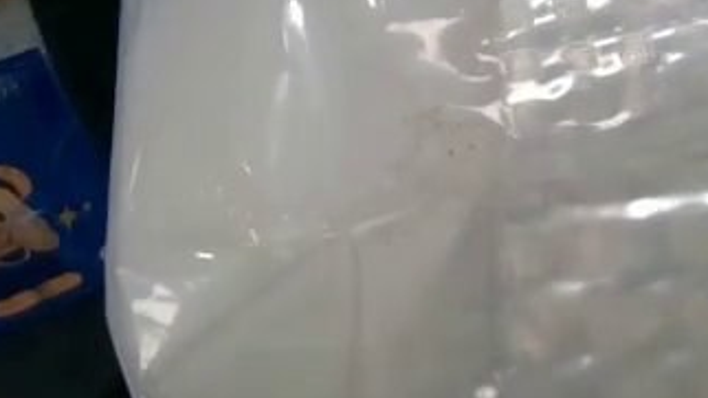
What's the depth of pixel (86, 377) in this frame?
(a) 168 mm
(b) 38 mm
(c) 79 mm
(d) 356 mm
d
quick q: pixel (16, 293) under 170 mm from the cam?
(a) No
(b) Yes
a
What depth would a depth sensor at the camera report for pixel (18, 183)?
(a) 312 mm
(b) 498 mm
a
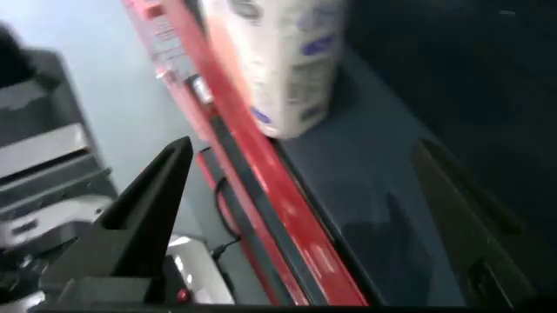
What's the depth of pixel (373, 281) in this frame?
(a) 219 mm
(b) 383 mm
a
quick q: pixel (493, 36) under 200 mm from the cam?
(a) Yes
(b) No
b
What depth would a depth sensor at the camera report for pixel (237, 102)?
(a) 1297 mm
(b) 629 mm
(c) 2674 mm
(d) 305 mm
d
